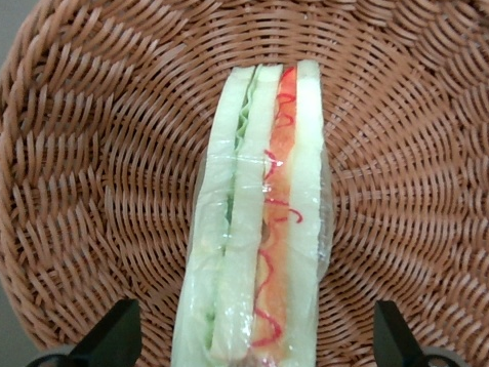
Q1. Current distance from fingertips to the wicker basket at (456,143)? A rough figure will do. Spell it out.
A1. one hundred forty-five millimetres

